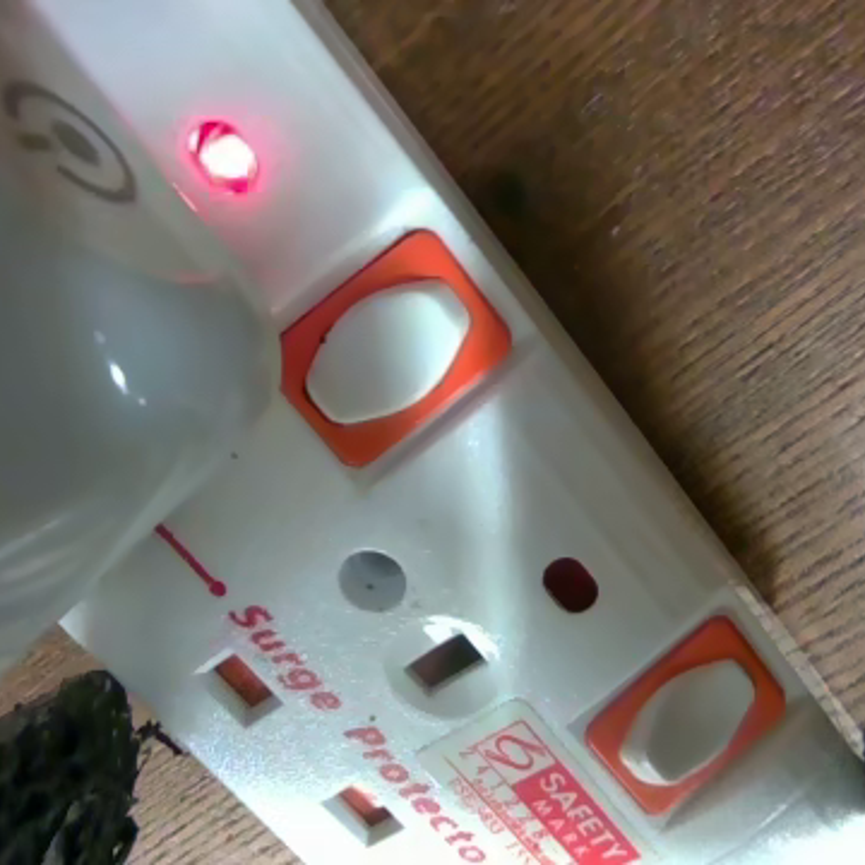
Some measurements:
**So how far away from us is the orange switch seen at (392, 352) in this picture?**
3.0 in or so.

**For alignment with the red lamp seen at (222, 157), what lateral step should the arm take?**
1.0 in left to line up with the red lamp seen at (222, 157).

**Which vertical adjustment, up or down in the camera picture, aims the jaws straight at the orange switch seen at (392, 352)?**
Head up to aim at the orange switch seen at (392, 352).

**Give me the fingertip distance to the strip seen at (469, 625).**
I estimate 0.6 in.

